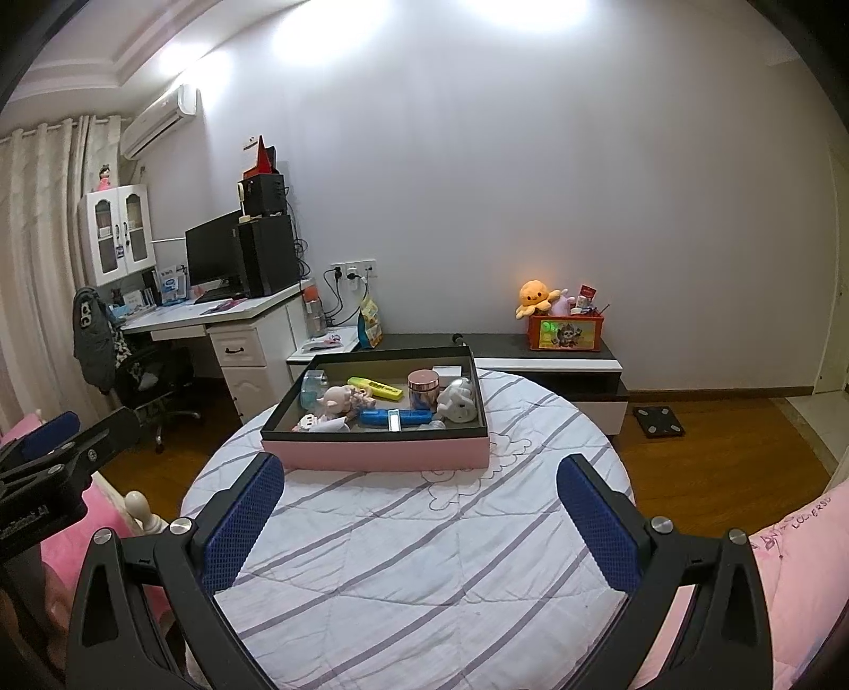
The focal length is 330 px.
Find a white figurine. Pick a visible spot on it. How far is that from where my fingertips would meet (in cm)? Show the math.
Where the fingertips would meet: at (420, 454), depth ≈ 12.9 cm
White figurine: at (455, 403), depth ≈ 42.6 cm
Forward = object depth − fingertip depth = 42.6 − 12.9 = 29.7 cm
Right of the fingertips ≈ 4.8 cm
Down from the fingertips ≈ 1.5 cm
Straight-line distance = √(forward² + right² + down²) = √(29.7² + 4.8² + 1.5²) = 30.1 cm
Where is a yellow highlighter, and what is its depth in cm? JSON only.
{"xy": [384, 391], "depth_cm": 50.9}
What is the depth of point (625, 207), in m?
1.159
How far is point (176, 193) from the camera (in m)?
1.553
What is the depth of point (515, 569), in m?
0.235
